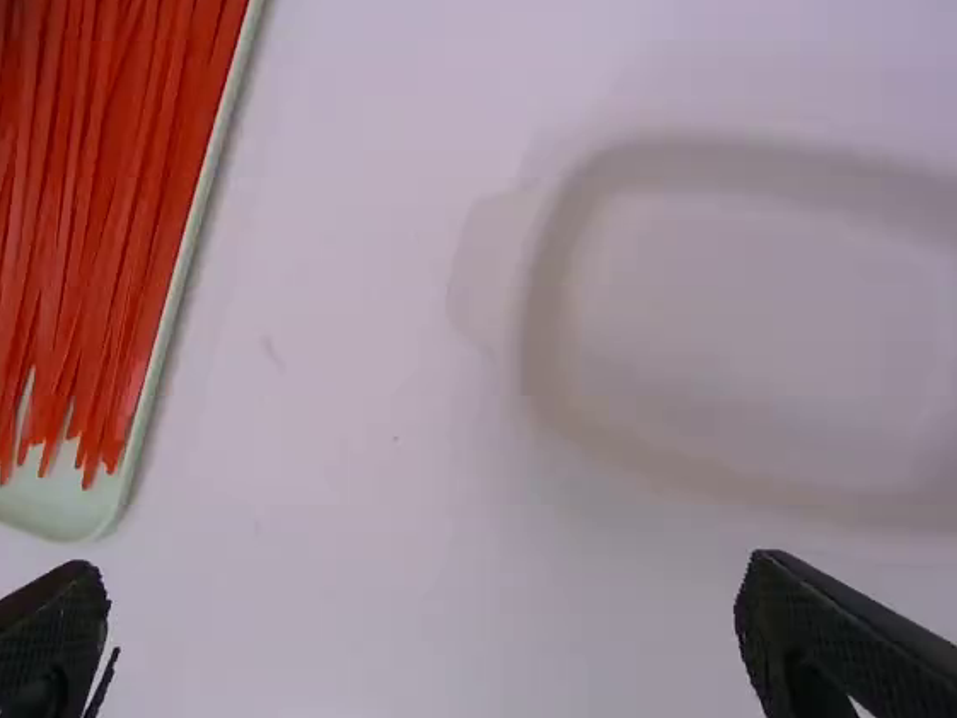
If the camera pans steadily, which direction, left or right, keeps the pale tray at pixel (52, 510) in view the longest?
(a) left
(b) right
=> a
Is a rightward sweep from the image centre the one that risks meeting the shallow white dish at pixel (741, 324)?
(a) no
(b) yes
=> b
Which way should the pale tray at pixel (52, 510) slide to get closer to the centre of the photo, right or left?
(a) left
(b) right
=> b
